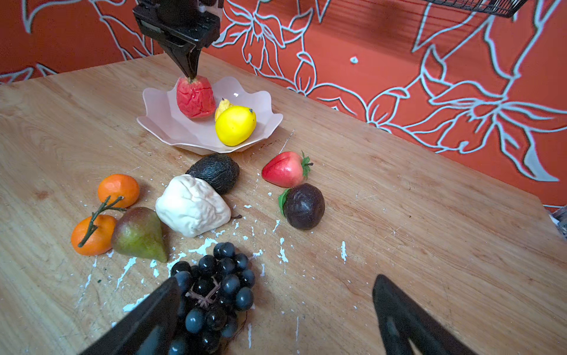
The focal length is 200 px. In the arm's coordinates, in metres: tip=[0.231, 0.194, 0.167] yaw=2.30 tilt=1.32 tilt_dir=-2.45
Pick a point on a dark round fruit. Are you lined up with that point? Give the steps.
Dark round fruit: pixel (245, 296)
Spot straight below the gripper: (256, 353)
Offset right in the picture ~ -0.017 m
Offset up in the picture ~ 0.031 m
Picture right, in the arm's axes = (cos(yaw), sin(yaw)) = (cos(2.30), sin(2.30)) = (-0.666, 0.746)
Picture up, in the arm's axes = (-sin(yaw), cos(yaw)) = (-0.746, -0.666)
Move = offset right * picture right + offset up * picture up = -0.017 * (-0.666, 0.746) + 0.031 * (-0.746, -0.666) = (-0.012, -0.033) m
Target = tip + move = (0.231, 0.194) + (-0.012, -0.033) = (0.219, 0.161) m
Length of the move = sqrt((-0.012)**2 + (-0.033)**2) = 0.035 m
Lined up (within 0.02 m)? 0.035 >= 0.02, so no
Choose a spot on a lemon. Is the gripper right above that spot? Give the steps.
Lemon: pixel (235, 124)
Spot straight below the gripper: (256, 353)
Offset right in the picture ~ -0.068 m
Offset up in the picture ~ 0.285 m
Picture right, in the arm's axes = (cos(yaw), sin(yaw)) = (cos(2.30), sin(2.30)) = (-0.666, 0.746)
Picture up, in the arm's axes = (-sin(yaw), cos(yaw)) = (-0.746, -0.666)
Move = offset right * picture right + offset up * picture up = -0.068 * (-0.666, 0.746) + 0.285 * (-0.746, -0.666) = (-0.167, -0.241) m
Target = tip + move = (0.231, 0.194) + (-0.167, -0.241) = (0.064, -0.047) m
Length of the move = sqrt((-0.167)**2 + (-0.241)**2) = 0.293 m
Lined up (within 0.02 m)? 0.293 >= 0.02, so no
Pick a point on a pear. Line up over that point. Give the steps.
Pear: pixel (136, 235)
Spot straight below the gripper: (256, 353)
Offset right in the picture ~ -0.137 m
Offset up in the picture ~ 0.077 m
Picture right, in the arm's axes = (cos(yaw), sin(yaw)) = (cos(2.30), sin(2.30)) = (-0.666, 0.746)
Picture up, in the arm's axes = (-sin(yaw), cos(yaw)) = (-0.746, -0.666)
Move = offset right * picture right + offset up * picture up = -0.137 * (-0.666, 0.746) + 0.077 * (-0.746, -0.666) = (0.034, -0.153) m
Target = tip + move = (0.231, 0.194) + (0.034, -0.153) = (0.265, 0.041) m
Length of the move = sqrt(0.034**2 + (-0.153)**2) = 0.157 m
Lined up before moving (within 0.02 m)? 0.157 >= 0.02, so no
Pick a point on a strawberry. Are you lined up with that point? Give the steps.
Strawberry: pixel (286, 170)
Spot straight below the gripper: (256, 353)
Offset right in the picture ~ 0.028 m
Offset up in the picture ~ 0.210 m
Picture right, in the arm's axes = (cos(yaw), sin(yaw)) = (cos(2.30), sin(2.30)) = (-0.666, 0.746)
Picture up, in the arm's axes = (-sin(yaw), cos(yaw)) = (-0.746, -0.666)
Move = offset right * picture right + offset up * picture up = 0.028 * (-0.666, 0.746) + 0.210 * (-0.746, -0.666) = (-0.175, -0.119) m
Target = tip + move = (0.231, 0.194) + (-0.175, -0.119) = (0.056, 0.075) m
Length of the move = sqrt((-0.175)**2 + (-0.119)**2) = 0.212 m
Lined up (within 0.02 m)? 0.212 >= 0.02, so no
